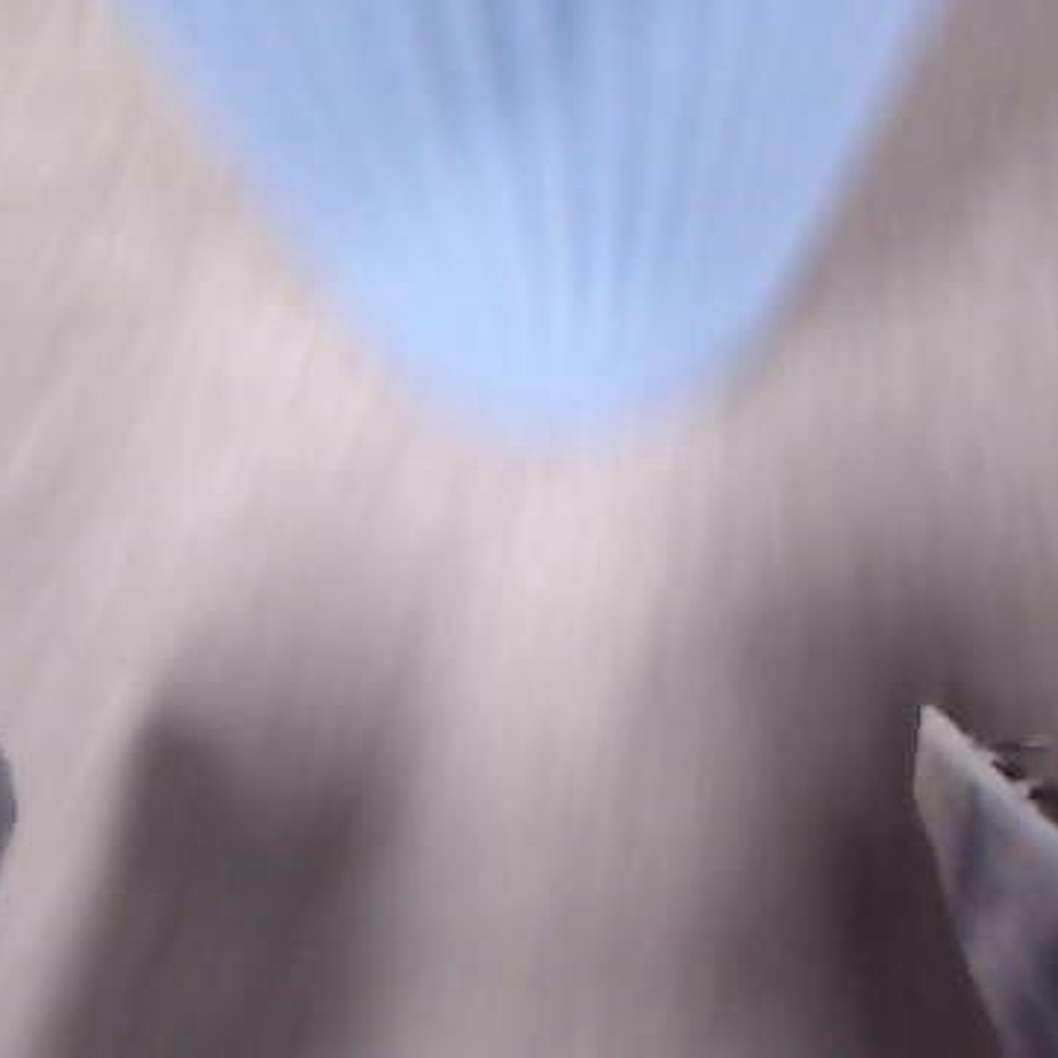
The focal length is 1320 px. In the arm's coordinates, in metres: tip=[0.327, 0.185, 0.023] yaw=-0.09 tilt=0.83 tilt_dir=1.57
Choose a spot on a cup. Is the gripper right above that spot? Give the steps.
Cup: at (530, 92)
Going straight down, the gripper lands at: (486, 799)
Offset right in the picture ≈ 0.009 m
Offset up in the picture ≈ 0.028 m
Picture right, in the arm's axes = (cos(yaw), sin(yaw)) = (cos(-0.09), sin(-0.09)) = (0.996, -0.090)
Picture up, in the arm's axes = (-sin(yaw), cos(yaw)) = (0.090, 0.996)
Move = offset right × picture right + offset up × picture up = 0.009 × (0.996, -0.090) + 0.028 × (0.090, 0.996) = (0.011, 0.027) m
New position = tip + move = (0.327, 0.185) + (0.011, 0.027) = (0.338, 0.212) m
Distance to move = √(0.011² + 0.027²) = 0.029 m
Lined up (within 0.02 m)? 0.029 ≥ 0.02, so no
